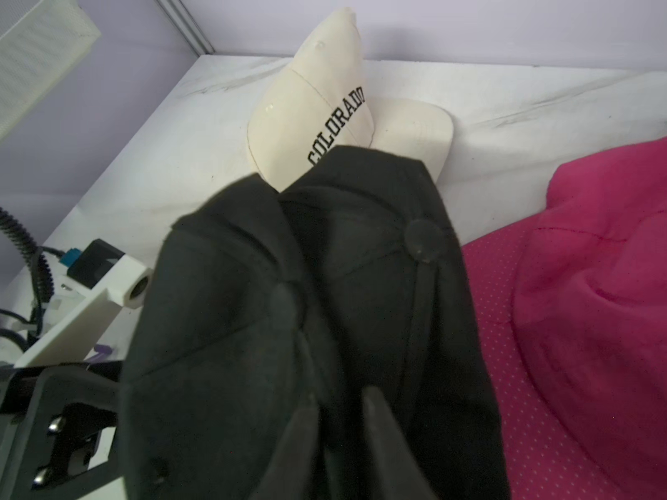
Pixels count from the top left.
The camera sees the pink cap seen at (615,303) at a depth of 12.5 cm.
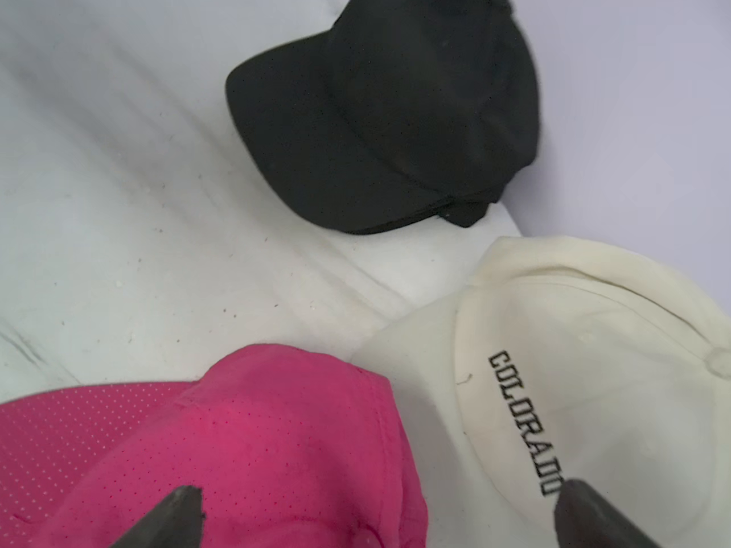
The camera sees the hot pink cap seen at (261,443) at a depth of 16.2 cm.
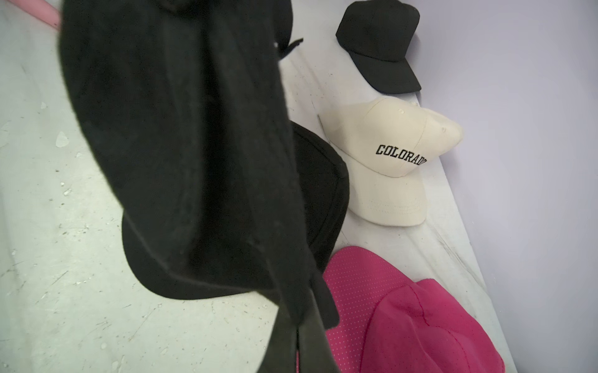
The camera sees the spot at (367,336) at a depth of 22.6 cm.
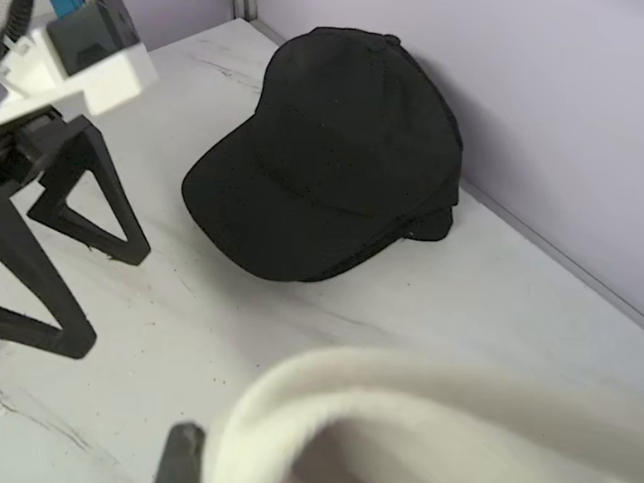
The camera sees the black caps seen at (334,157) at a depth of 45.4 cm.
